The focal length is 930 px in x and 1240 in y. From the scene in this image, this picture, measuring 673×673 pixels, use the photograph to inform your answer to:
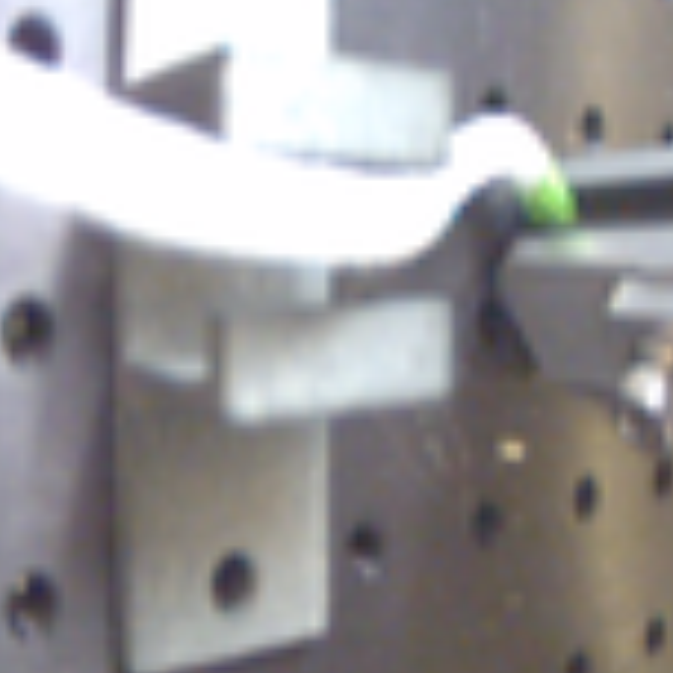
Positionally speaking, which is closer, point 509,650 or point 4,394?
point 4,394

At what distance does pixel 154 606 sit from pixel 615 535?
91 millimetres

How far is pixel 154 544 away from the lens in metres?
0.107

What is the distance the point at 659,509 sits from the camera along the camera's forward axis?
0.170m

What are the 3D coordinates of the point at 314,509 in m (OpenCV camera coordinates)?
(-0.003, 0.017, 0.120)

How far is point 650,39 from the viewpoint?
16.3cm

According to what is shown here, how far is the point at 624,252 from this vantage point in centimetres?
11.3

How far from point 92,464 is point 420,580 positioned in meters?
0.053

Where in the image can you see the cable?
(39, 110)

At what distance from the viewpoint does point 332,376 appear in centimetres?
9.1

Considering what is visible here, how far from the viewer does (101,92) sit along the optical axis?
0.104 m

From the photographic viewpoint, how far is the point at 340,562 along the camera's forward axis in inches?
5.02

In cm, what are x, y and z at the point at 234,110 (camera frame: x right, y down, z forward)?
(-0.9, -1.5, 8.3)

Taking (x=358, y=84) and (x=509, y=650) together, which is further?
(x=509, y=650)

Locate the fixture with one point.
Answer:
[252, 181]

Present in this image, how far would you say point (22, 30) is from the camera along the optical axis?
0.366 feet

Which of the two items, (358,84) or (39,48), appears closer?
(358,84)

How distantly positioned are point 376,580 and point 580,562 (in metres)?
0.045

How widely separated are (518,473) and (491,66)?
0.048 meters
